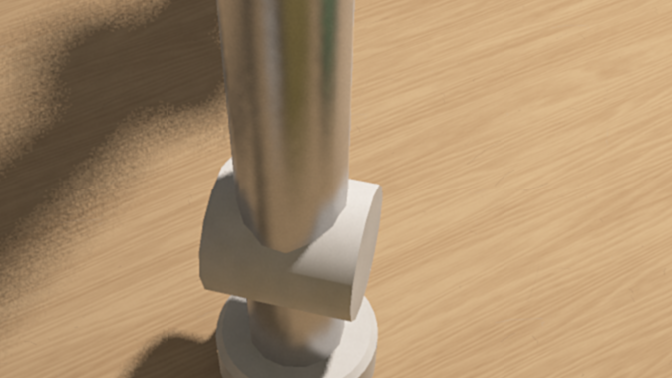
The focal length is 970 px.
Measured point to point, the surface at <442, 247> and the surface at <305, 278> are 20 cm apart.
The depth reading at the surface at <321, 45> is 38 cm.
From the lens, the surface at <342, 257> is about 46 cm away.
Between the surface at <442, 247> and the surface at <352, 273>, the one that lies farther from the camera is the surface at <442, 247>.
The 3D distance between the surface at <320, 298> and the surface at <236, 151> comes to 9 cm.
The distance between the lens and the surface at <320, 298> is 47 cm.
